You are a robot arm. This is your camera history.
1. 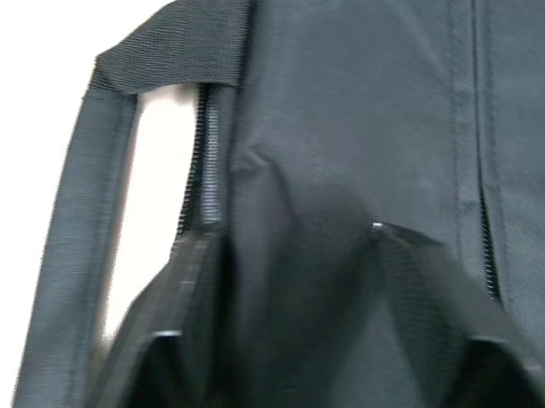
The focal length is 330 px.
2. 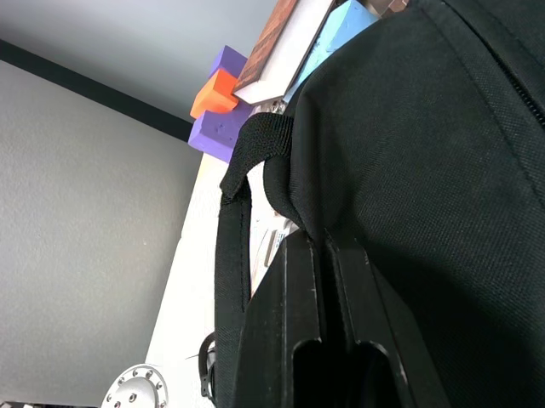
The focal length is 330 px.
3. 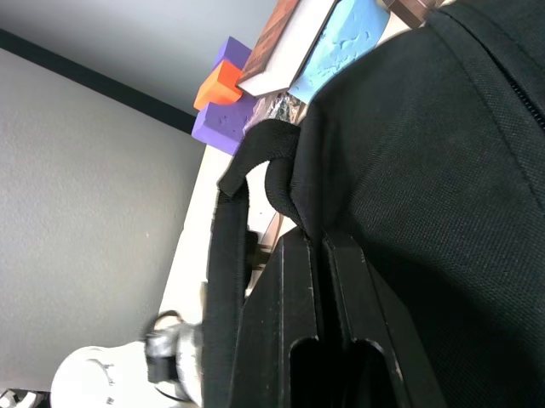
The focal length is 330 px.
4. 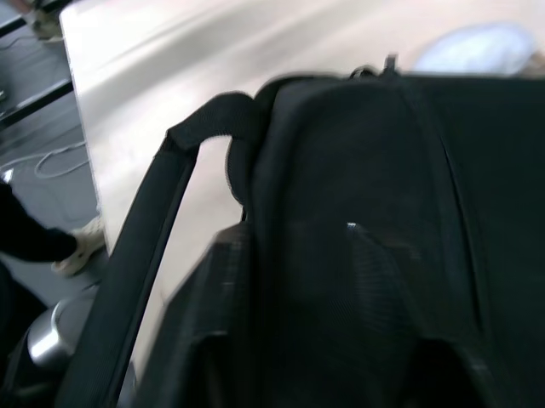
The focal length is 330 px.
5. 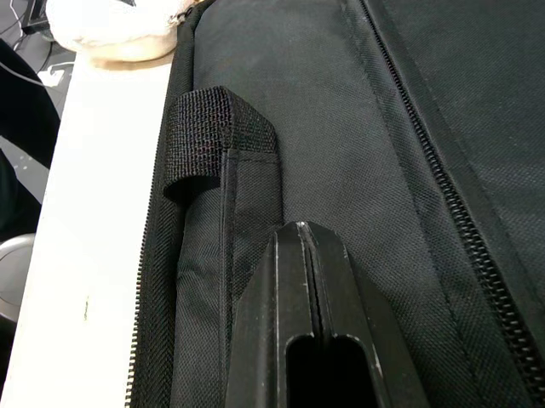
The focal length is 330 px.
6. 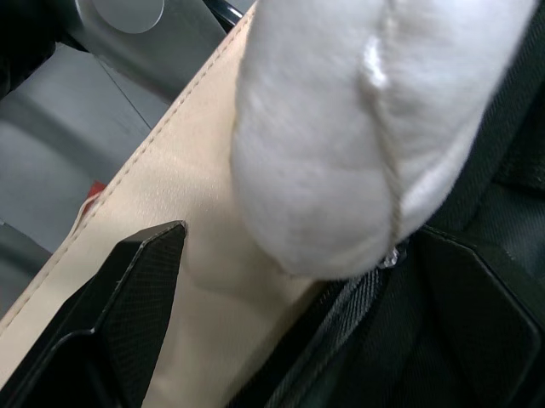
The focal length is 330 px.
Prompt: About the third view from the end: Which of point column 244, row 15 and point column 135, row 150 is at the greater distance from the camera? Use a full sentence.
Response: Between point column 244, row 15 and point column 135, row 150, the greater distance from the camera belongs to point column 244, row 15.

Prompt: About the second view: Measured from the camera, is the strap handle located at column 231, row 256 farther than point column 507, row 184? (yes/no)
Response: yes

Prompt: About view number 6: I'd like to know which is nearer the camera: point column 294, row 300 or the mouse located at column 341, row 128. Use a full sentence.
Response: Depth-wise, of point column 294, row 300 and the mouse located at column 341, row 128, the nearer is the mouse located at column 341, row 128.

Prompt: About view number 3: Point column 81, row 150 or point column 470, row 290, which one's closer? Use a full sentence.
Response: Out of point column 470, row 290 and point column 81, row 150, closest to the camera is point column 470, row 290.

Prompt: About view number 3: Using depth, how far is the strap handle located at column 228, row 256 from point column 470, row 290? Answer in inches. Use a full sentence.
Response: The 3D distance between the strap handle located at column 228, row 256 and point column 470, row 290 comes to 2.8 in.

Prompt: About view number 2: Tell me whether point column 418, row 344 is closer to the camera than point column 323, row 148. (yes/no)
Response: yes

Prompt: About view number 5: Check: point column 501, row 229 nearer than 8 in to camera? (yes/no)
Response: yes

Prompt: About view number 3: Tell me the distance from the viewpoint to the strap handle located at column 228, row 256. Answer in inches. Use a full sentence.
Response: In camera coordinates, the strap handle located at column 228, row 256 has a depth of 4.6 in.

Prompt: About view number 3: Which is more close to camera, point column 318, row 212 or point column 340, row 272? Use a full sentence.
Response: Between point column 318, row 212 and point column 340, row 272, the one closer to the camera is point column 340, row 272.

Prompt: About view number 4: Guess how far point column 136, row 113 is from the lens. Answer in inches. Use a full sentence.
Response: Seen from the camera, point column 136, row 113 lies at a depth of 13.2 in.

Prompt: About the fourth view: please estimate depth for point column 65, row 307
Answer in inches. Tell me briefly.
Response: Point column 65, row 307 is at a depth of 14.1 in.

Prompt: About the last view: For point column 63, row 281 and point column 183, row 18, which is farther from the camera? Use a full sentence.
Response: When point column 63, row 281 and point column 183, row 18 are compared by camera distance, the farther is point column 183, row 18.

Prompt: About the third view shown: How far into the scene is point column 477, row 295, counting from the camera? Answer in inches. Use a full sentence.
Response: From the lens, point column 477, row 295 is about 3.1 in away.

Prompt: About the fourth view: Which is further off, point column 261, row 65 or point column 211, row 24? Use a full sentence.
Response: Comparing point column 261, row 65 with point column 211, row 24, the object at greater depth is point column 211, row 24.

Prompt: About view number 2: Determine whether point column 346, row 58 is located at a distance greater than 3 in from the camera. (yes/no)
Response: yes

